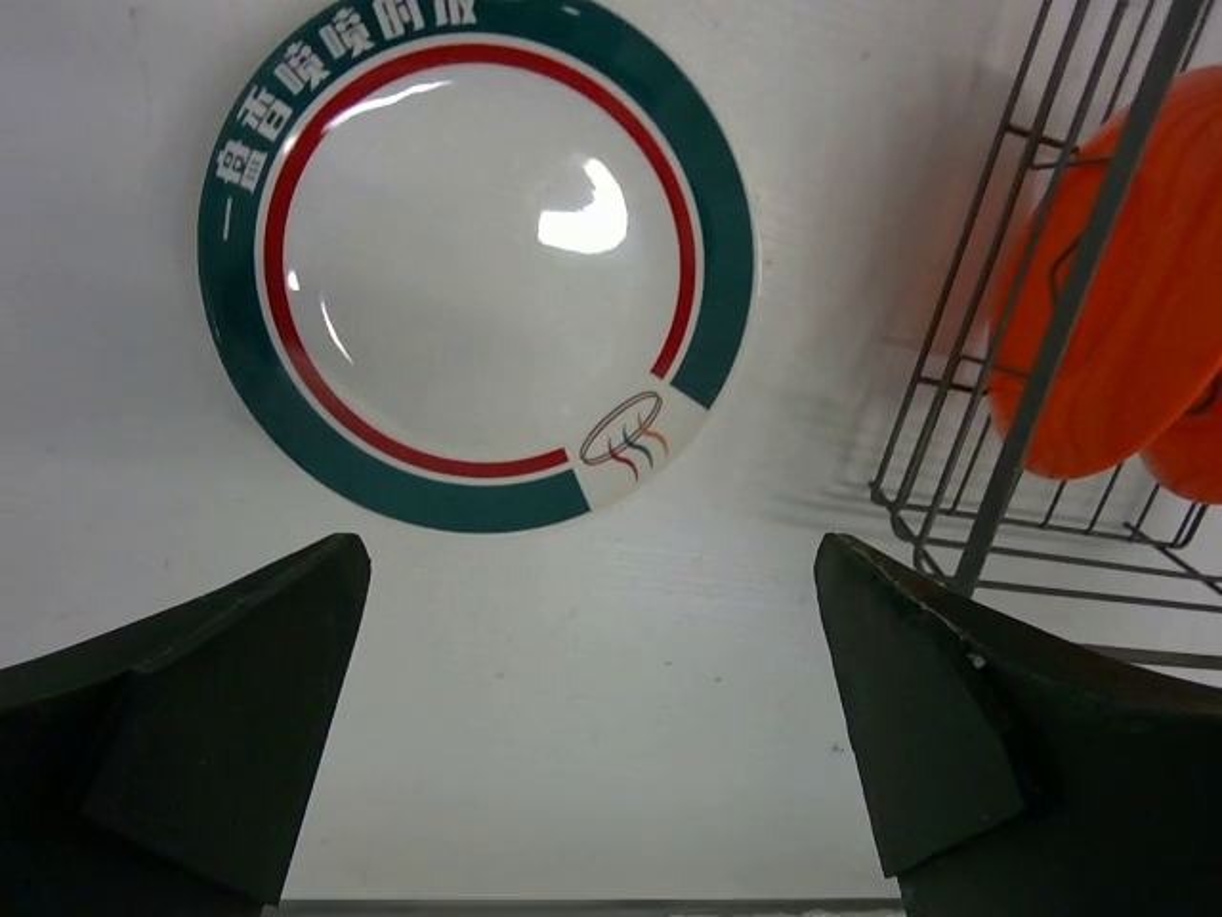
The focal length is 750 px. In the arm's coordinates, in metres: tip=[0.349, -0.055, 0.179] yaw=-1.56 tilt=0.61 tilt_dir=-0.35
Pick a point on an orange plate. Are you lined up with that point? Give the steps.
Orange plate: at (1142, 354)
Going straight down, the gripper lands at: (506, 385)
Gap right in the image: about 0.192 m
Gap up in the image: about 0.021 m
Image right, in the arm's axes = (cos(yaw), sin(yaw)) = (cos(-1.56), sin(-1.56)) = (0.011, -1.000)
Image up, in the arm's axes = (-sin(yaw), cos(yaw)) = (1.000, 0.011)
Move = gap right * image right + gap up * image up = 0.192 * (0.011, -1.000) + 0.021 * (1.000, 0.011) = (0.023, -0.192) m
Target = tip + move = (0.349, -0.055) + (0.023, -0.192) = (0.372, -0.247) m
Length of the move = sqrt(0.023^2 + (-0.192)^2) = 0.193 m
Lined up (within 0.02 m)? 0.193 >= 0.02, so no
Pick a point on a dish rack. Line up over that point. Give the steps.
Dish rack: at (982, 524)
Going straight down, the gripper lands at: (506, 385)
Gap right in the image: about 0.156 m
Gap up in the image: about -0.040 m
Image right, in the arm's axes = (cos(yaw), sin(yaw)) = (cos(-1.56), sin(-1.56)) = (0.011, -1.000)
Image up, in the arm's axes = (-sin(yaw), cos(yaw)) = (1.000, 0.011)
Move = gap right * image right + gap up * image up = 0.156 * (0.011, -1.000) + (-0.040) * (1.000, 0.011) = (-0.038, -0.156) m
Target = tip + move = (0.349, -0.055) + (-0.038, -0.156) = (0.311, -0.211) m
Length of the move = sqrt((-0.038)^2 + (-0.156)^2) = 0.161 m
Lined up before the move (within 0.02 m)? 0.161 >= 0.02, so no
